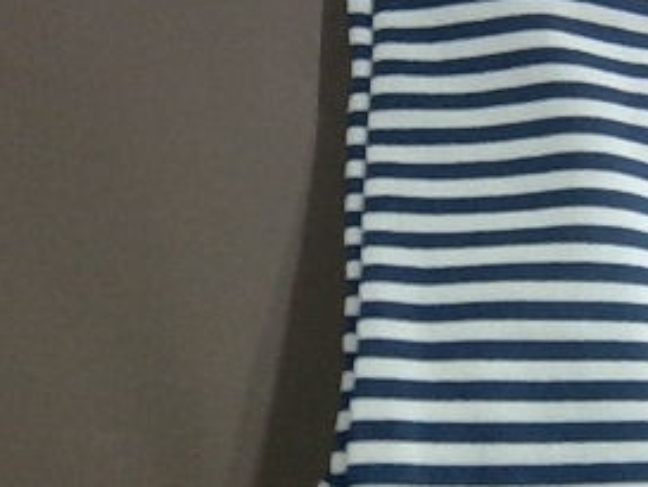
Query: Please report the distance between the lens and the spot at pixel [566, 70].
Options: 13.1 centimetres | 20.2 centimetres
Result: 20.2 centimetres
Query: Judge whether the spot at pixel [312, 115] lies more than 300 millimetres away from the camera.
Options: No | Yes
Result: No
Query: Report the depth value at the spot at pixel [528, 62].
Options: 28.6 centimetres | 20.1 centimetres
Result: 20.1 centimetres
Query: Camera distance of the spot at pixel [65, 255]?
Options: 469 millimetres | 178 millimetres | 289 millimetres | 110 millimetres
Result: 178 millimetres
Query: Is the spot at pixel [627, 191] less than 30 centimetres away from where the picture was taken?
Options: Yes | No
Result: Yes
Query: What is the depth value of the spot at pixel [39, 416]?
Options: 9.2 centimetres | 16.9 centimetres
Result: 16.9 centimetres
